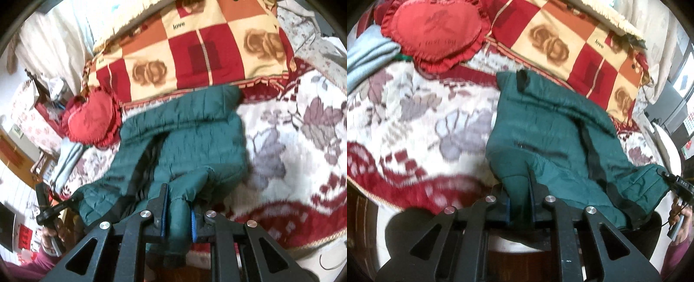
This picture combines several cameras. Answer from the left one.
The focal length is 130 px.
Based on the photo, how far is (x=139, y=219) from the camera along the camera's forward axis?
0.229ft

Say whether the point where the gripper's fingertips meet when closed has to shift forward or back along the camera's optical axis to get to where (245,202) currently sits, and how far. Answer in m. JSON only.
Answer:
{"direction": "forward", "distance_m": 0.061}

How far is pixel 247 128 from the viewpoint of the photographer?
280 millimetres

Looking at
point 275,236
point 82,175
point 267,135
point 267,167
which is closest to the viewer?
point 275,236

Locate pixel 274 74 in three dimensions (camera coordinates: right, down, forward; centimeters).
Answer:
(34.3, -27.1, 30.6)

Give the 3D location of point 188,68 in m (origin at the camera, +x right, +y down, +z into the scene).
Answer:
(0.057, -0.341, 0.460)

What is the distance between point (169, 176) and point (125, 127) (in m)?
0.305

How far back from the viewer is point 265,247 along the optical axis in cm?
4.6

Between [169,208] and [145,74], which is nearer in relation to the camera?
[169,208]

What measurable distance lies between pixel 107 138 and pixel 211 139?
2.210 ft

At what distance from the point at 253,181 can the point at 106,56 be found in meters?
0.890

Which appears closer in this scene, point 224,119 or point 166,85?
point 224,119

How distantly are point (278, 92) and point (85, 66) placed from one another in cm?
115.2

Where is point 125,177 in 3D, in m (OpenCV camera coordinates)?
(-0.134, 0.065, 0.345)

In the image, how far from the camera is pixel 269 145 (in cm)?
22.0

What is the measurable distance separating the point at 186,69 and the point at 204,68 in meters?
0.075

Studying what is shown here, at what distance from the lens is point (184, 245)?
7.0 cm

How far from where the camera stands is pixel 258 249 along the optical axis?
0.042 meters

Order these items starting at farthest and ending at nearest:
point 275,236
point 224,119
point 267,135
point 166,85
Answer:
point 166,85
point 224,119
point 267,135
point 275,236

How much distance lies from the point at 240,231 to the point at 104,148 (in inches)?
32.16

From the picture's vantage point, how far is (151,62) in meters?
0.507

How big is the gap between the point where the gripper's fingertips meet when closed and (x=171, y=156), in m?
0.177

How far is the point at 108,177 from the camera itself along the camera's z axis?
41.0cm

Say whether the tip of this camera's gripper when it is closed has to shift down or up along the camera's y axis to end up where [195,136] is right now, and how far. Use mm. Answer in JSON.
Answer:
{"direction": "up", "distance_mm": 76}

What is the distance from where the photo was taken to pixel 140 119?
1.578 feet

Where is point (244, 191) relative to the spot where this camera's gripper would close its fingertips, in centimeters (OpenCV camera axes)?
(11.8, 2.9, 7.1)

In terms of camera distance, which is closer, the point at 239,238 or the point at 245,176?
the point at 239,238
